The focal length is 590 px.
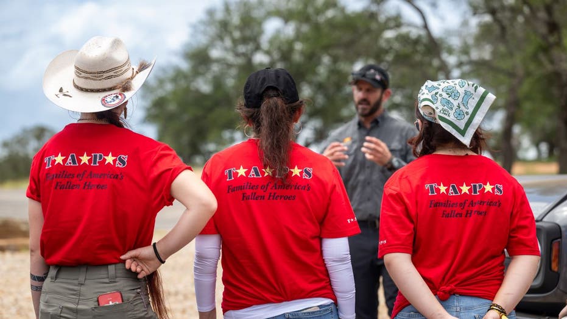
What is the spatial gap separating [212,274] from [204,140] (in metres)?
34.2

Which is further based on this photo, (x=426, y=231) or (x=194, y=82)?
(x=194, y=82)

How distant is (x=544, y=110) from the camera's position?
25.4 m

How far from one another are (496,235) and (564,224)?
1.28 meters

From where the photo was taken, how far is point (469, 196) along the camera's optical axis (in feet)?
7.91

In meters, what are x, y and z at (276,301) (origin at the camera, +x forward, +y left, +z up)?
(2.52, 0.03, -0.60)

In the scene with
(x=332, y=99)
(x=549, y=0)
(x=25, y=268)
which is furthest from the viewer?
(x=332, y=99)

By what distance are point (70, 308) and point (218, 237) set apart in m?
0.67

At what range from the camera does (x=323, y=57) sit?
3403 cm

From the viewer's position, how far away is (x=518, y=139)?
5253cm

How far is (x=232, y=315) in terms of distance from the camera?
8.55 ft

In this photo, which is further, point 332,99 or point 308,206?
point 332,99

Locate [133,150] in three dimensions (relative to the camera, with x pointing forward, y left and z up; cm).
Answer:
(243, 62, 4)

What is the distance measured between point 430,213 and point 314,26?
30.3 m

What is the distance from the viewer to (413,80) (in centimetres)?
2369

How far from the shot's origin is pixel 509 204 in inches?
96.0

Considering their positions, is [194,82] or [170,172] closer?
[170,172]

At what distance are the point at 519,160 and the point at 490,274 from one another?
4468cm

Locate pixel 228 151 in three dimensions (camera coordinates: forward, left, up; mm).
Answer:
(2637, 245, 35)

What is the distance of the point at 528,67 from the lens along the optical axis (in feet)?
67.8

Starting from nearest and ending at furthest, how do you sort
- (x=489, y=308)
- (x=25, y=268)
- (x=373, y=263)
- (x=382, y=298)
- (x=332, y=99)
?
1. (x=489, y=308)
2. (x=373, y=263)
3. (x=382, y=298)
4. (x=25, y=268)
5. (x=332, y=99)

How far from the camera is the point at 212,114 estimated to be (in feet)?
113

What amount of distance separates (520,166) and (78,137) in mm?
37176
